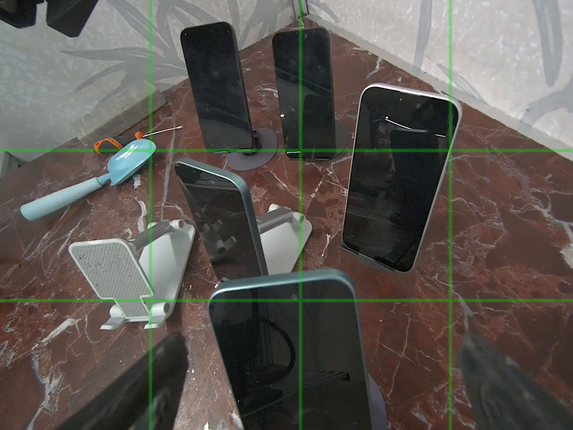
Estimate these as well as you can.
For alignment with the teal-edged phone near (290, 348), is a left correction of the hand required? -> yes
